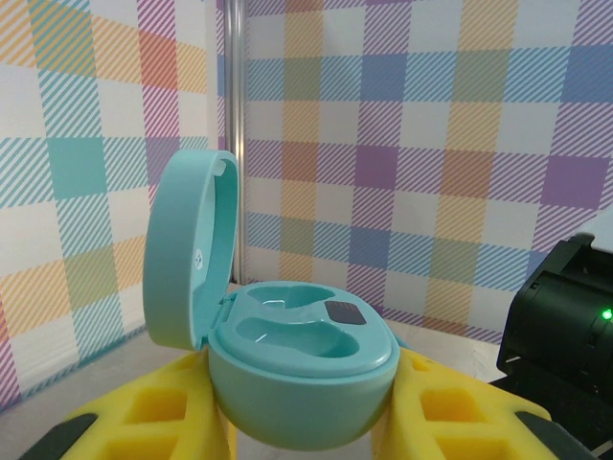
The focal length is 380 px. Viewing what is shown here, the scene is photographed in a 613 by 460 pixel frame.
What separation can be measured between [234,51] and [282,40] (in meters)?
0.110

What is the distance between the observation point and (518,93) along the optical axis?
0.655 metres

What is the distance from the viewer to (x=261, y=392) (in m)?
0.068

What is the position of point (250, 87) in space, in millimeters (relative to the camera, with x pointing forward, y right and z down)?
(864, -116, -330)

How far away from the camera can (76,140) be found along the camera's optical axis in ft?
1.815

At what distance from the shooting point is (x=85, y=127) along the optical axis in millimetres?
563

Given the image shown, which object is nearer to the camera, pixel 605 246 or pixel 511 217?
pixel 605 246

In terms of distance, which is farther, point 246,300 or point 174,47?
point 174,47

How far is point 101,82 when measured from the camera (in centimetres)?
57.6

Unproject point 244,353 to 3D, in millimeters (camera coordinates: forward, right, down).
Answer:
(71, -11, 23)

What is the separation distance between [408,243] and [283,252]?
11.89 inches

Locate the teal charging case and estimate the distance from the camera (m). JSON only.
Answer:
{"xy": [302, 375], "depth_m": 0.067}

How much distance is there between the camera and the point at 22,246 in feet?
1.650

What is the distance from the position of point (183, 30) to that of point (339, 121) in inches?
13.86

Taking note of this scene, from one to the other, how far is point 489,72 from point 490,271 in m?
0.372

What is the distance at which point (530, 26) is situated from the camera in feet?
2.061

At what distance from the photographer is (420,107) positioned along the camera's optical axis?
72.6 centimetres

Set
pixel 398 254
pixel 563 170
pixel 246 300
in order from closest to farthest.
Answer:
pixel 246 300
pixel 563 170
pixel 398 254
